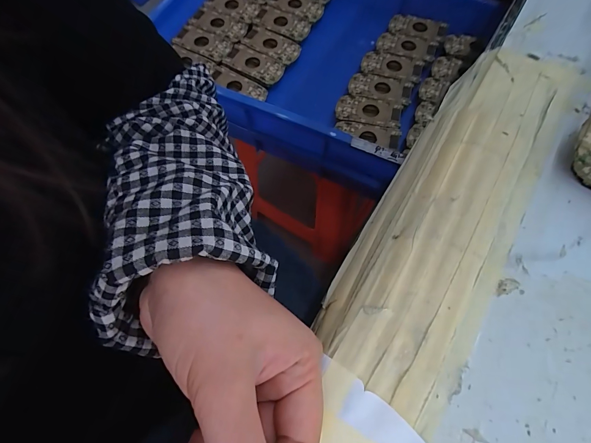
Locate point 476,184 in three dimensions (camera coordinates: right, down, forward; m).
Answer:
(0.111, -0.023, 0.197)

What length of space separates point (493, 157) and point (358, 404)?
169mm

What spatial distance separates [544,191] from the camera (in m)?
0.203

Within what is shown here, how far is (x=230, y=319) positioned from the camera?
0.132 metres

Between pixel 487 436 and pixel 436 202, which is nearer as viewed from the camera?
pixel 487 436

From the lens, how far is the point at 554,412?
0.519ft

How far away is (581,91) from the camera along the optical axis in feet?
0.755

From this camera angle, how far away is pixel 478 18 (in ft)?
1.670

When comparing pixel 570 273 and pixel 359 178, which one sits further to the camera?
pixel 359 178

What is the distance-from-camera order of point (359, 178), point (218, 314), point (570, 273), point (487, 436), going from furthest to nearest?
1. point (359, 178)
2. point (570, 273)
3. point (487, 436)
4. point (218, 314)

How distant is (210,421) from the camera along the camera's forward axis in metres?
0.113

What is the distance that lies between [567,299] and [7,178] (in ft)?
0.892

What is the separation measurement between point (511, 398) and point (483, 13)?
0.570m

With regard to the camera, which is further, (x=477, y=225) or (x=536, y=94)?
(x=536, y=94)

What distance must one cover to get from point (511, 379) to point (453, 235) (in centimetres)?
7.9

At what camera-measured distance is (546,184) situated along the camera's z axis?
0.204 m

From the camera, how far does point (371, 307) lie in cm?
17.3

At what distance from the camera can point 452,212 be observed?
191mm

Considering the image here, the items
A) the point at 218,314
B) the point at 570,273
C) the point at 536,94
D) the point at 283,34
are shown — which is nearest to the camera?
the point at 218,314

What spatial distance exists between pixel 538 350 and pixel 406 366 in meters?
0.073

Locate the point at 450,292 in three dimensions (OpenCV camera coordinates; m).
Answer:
(0.084, 0.039, 0.174)

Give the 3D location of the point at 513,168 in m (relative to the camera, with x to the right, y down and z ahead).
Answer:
(0.140, -0.034, 0.204)

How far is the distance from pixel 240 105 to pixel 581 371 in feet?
1.385
